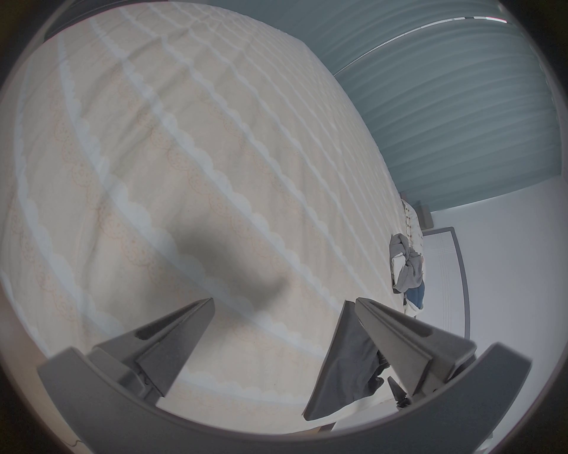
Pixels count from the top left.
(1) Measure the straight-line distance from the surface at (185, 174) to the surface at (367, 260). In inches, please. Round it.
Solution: 15 inches
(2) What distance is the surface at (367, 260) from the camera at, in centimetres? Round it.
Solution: 34 centimetres
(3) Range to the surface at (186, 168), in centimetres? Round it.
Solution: 12 centimetres
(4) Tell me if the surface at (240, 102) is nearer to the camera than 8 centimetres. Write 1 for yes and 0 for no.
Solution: 0
